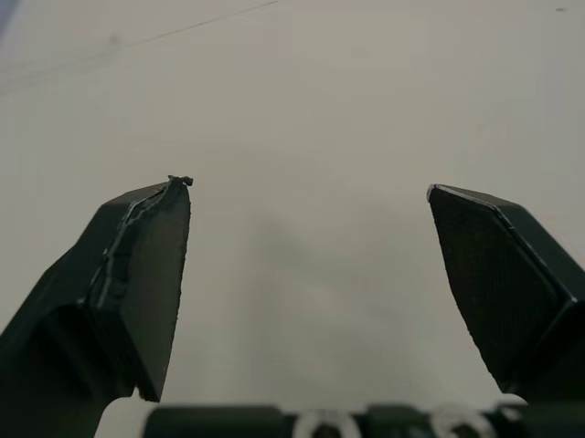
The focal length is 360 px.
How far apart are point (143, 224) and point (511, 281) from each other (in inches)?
2.66

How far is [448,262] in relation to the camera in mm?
89

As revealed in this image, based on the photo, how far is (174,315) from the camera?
81 millimetres

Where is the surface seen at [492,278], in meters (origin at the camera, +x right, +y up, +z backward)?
(0.039, -0.012, -0.070)

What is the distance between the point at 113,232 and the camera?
0.06 metres

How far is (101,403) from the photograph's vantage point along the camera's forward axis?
0.06m

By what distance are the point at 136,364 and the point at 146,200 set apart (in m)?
0.03

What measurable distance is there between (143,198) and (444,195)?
71mm

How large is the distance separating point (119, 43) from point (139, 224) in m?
0.25

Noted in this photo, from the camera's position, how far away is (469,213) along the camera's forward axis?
0.257 feet

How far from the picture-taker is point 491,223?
7.0cm

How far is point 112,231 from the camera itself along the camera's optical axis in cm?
6.2

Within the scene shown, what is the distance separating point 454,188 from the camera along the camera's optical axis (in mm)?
91

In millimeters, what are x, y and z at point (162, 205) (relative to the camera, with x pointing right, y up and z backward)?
(-27, 2, -74)

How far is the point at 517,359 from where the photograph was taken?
64 millimetres

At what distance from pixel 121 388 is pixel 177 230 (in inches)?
1.39

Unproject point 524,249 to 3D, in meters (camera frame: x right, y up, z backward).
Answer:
(0.040, -0.006, -0.062)
